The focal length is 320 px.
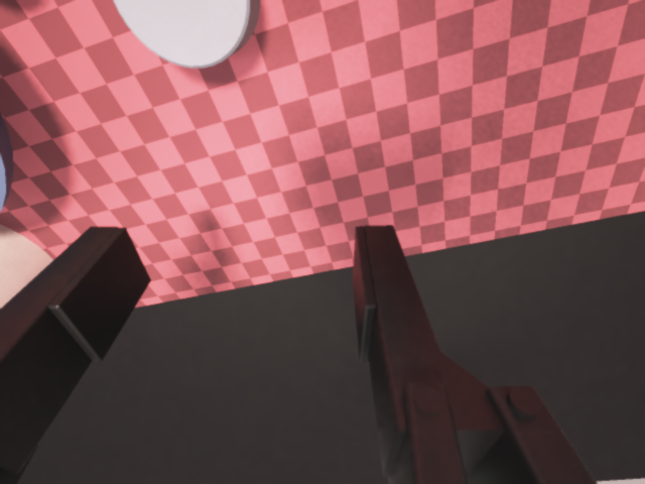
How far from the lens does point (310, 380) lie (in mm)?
2067

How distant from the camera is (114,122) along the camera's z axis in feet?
0.466

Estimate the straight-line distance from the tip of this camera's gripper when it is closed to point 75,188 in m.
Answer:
0.124

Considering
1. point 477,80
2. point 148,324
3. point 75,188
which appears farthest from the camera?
point 148,324

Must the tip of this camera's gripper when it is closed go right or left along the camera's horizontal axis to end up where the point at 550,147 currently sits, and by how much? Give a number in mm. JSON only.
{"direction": "right", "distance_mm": 130}

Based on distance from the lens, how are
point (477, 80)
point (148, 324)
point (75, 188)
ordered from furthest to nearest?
point (148, 324), point (75, 188), point (477, 80)

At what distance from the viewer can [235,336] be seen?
1.781m

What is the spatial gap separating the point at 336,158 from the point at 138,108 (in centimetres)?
9.0

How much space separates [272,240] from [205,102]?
0.078m

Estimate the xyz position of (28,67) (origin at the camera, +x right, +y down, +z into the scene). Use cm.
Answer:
(-11.9, -7.1, 12.9)

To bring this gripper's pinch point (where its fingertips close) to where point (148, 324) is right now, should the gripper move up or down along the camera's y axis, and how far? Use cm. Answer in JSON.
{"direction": "down", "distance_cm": 44.2}

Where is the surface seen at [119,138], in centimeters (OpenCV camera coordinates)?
(-9.4, -4.8, 14.7)

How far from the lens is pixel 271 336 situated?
1.777 meters

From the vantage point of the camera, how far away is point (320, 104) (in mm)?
136

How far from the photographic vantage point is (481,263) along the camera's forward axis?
56.14 inches

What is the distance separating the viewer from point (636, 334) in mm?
1728

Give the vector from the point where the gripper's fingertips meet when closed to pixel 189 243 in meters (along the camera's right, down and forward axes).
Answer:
(-0.053, -0.003, 0.084)

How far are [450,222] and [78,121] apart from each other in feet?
0.614

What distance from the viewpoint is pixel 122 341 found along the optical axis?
182.3 centimetres

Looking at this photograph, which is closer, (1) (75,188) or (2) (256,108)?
(2) (256,108)

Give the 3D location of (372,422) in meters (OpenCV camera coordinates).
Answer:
(0.384, 1.393, 2.443)

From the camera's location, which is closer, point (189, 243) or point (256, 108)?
point (256, 108)

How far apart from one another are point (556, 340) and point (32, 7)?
226.5cm

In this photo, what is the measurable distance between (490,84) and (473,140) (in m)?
0.024

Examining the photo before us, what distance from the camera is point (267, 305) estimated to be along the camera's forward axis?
1615 mm

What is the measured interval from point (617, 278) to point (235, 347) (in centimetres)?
196.4
